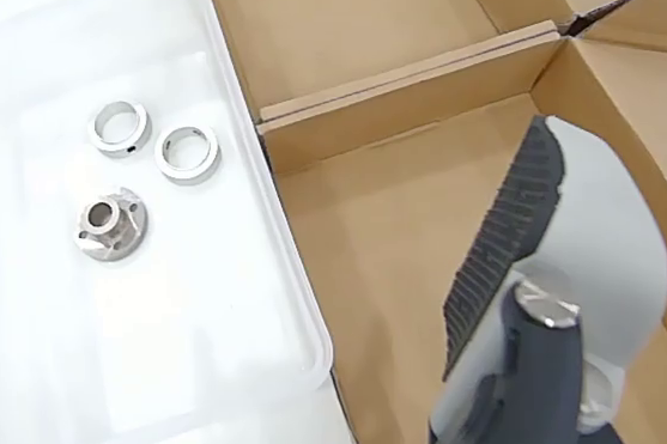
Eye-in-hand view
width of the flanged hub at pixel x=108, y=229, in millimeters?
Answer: 54mm
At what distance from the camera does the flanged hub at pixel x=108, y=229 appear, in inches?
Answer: 16.0in
